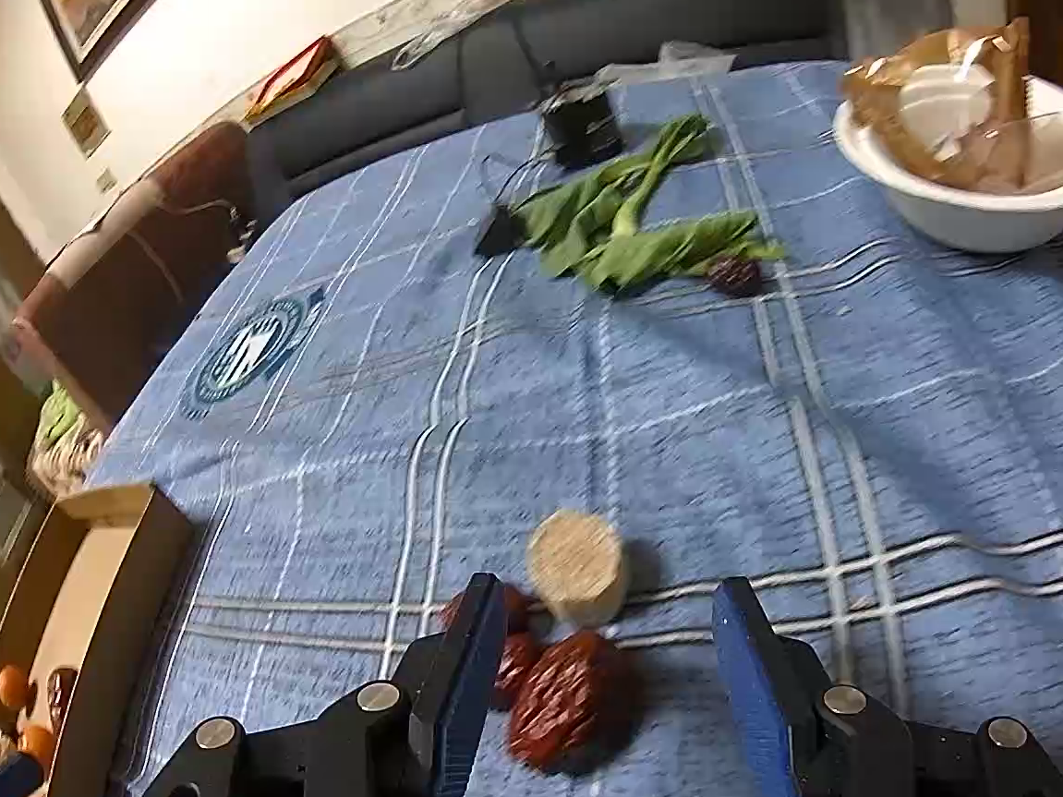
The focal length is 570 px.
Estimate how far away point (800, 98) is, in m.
0.375
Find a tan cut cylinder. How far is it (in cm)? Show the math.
Location: (575, 552)
Endpoints: (527, 569), (626, 569)
Apparent size = 626 − 527 = 99 px
Real size ≈ 3.0 cm
Depth = focal length × real size / apparent size = 570 × 3.0 / 99 = 17.3 cm
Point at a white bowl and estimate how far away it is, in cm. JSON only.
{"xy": [985, 223], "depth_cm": 19.2}
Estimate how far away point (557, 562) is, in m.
0.167
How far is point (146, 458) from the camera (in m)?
0.332
